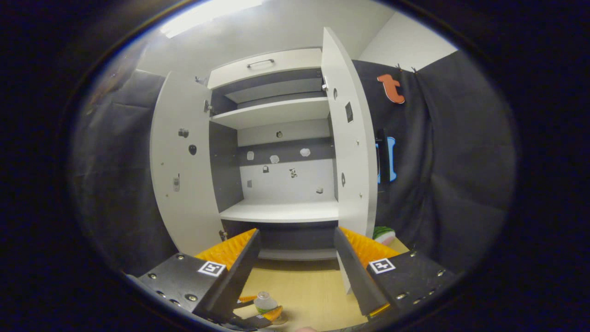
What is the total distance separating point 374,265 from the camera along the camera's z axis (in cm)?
6.4

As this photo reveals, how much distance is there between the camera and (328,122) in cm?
69.3

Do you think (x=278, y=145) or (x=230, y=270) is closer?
(x=230, y=270)

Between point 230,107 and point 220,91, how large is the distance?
0.459 ft

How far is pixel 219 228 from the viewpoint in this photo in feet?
1.637

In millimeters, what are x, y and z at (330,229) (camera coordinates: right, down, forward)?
(182, 359, 704)

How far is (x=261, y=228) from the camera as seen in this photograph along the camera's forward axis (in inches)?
30.03

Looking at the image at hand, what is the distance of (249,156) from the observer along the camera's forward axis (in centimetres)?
78.0

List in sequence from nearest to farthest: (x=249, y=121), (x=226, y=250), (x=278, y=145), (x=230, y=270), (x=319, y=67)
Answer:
(x=230, y=270) < (x=226, y=250) < (x=319, y=67) < (x=249, y=121) < (x=278, y=145)

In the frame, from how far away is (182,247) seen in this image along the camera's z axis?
279mm

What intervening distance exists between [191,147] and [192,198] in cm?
18.6

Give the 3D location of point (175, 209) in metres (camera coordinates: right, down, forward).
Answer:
(-0.337, 0.127, 0.298)

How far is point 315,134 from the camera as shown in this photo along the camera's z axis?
731 mm

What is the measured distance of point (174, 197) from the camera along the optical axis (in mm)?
305

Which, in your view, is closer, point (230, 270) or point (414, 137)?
point (230, 270)

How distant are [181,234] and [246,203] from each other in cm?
43.7

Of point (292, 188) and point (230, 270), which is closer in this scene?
point (230, 270)

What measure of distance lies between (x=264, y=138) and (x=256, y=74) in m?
0.390

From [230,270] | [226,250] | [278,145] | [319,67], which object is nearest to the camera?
[230,270]

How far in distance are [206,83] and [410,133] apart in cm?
120.2

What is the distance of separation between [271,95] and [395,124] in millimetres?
782

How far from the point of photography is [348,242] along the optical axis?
0.357 ft

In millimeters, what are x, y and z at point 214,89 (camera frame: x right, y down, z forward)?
(-348, -386, 472)
